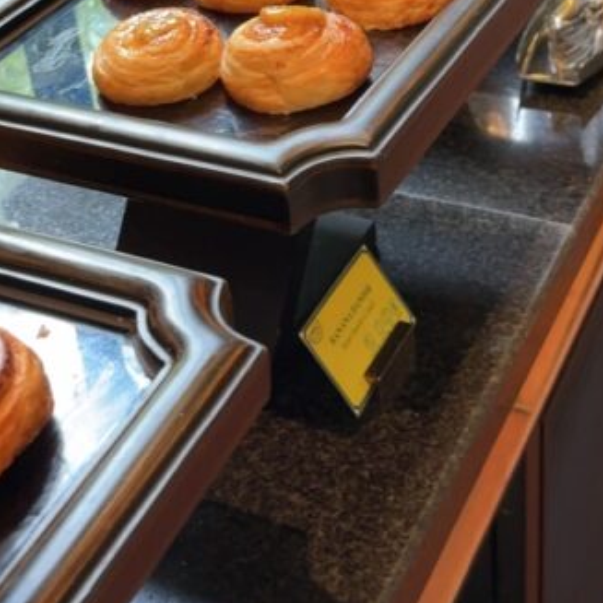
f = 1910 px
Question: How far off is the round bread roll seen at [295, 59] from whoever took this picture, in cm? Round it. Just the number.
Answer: 101

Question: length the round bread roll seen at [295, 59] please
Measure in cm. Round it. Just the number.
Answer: 8

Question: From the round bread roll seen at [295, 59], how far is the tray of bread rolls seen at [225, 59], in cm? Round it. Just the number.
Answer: 5

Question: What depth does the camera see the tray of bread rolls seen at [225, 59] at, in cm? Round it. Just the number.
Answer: 104

